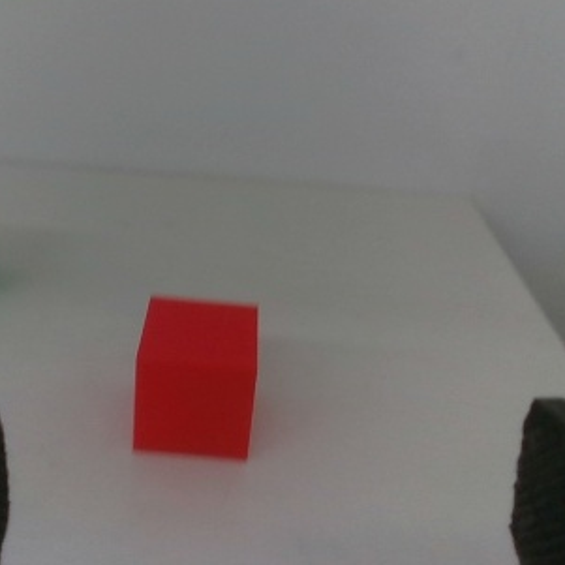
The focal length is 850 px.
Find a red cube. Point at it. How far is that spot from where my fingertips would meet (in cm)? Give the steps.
Where the fingertips would meet: pixel (269, 451), depth ≈ 11.9 cm
Red cube: pixel (198, 348), depth ≈ 35.9 cm
Ahead = object depth − fingertip depth = 35.9 − 11.9 = 24.0 cm
Right of the fingertips ≈ -1.7 cm
Down from the fingertips ≈ 2.0 cm
Distance = √(ahead² + right² + down²) = √(24.0² + (-1.7)² + 2.0²) = 24.1 cm
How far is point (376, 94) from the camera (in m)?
0.64
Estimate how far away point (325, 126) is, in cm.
64.7
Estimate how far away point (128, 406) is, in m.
0.41
